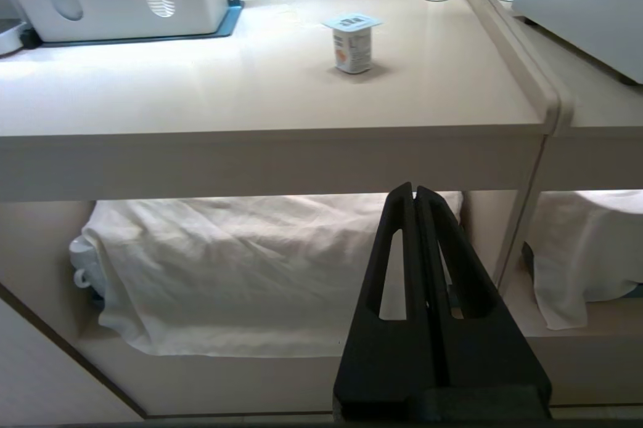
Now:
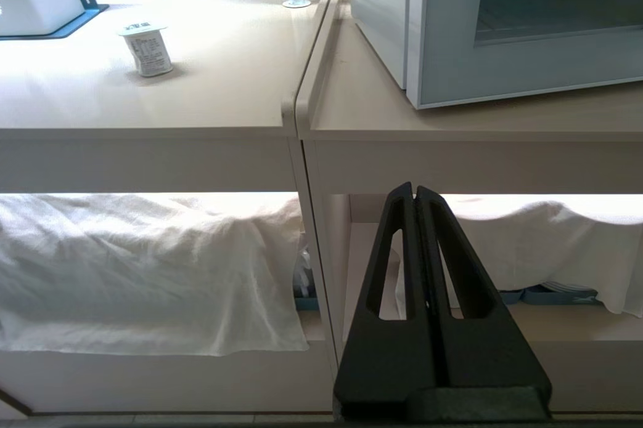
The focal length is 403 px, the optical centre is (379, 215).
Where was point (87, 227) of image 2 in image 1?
[231, 229]
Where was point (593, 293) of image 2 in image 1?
out of view
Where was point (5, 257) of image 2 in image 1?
[151, 261]
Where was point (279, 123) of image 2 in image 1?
[539, 120]
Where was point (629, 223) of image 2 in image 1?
out of view
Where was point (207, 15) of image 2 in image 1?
[354, 10]
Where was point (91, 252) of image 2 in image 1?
[239, 254]
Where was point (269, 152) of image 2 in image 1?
[513, 149]
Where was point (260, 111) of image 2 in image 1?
[508, 107]
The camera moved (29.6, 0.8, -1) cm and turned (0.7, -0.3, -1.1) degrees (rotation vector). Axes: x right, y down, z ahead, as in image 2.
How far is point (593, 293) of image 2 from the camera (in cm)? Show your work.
In image 1: out of view, so can't triangulate
Estimated depth ≈ 83.8 cm
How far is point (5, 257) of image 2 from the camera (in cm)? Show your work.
In image 1: (151, 261)
Lens distortion: small
With the camera's turn undone = (151, 261) rotated by (-0.7, 0.3, 1.1) degrees = (153, 261)
Shift in x = 153 − 5 = 148 px
Pixels from centre = 153 − 379 = -226 px
Depth = (focal length × move right − pixels from centre × move ahead) / shift = (403 × 29.6 − (-226) × (-1)) / 148 = (11928.8 − 226) / 148 = 11702.8 / 148 = 79.1 cm
